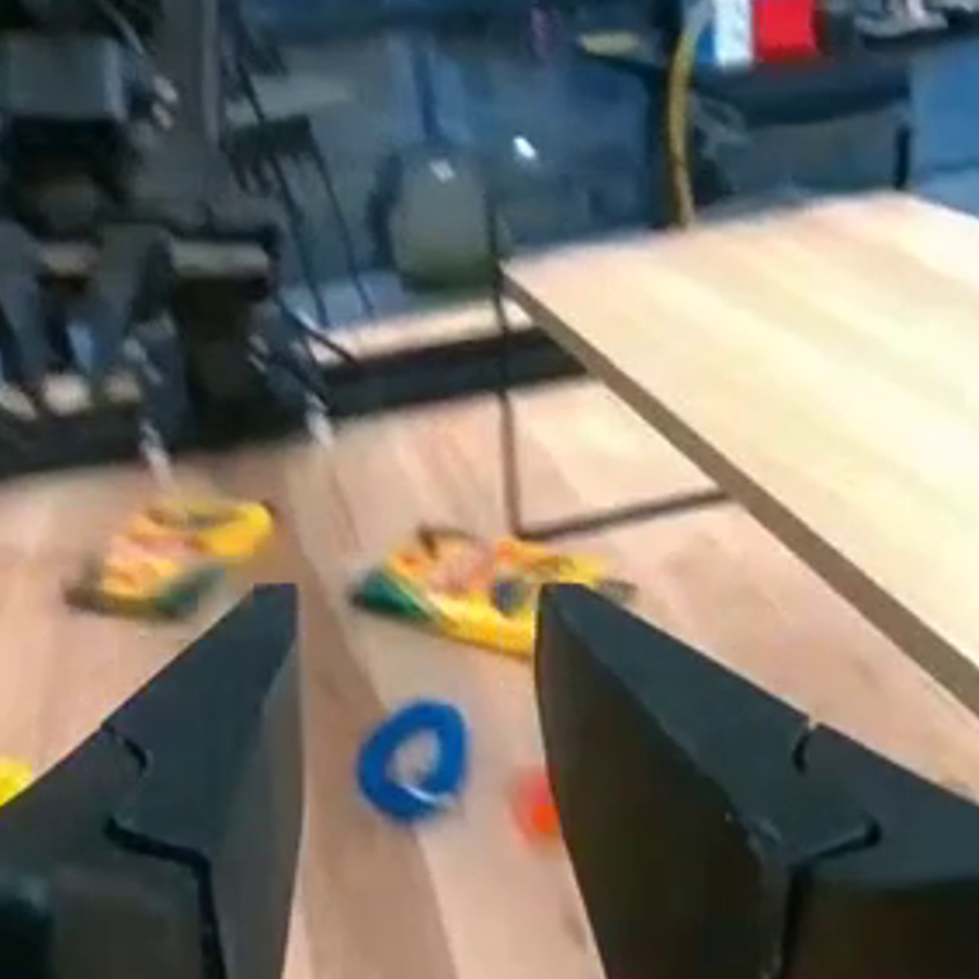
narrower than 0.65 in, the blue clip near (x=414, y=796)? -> No
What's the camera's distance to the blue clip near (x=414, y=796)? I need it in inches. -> 16 in
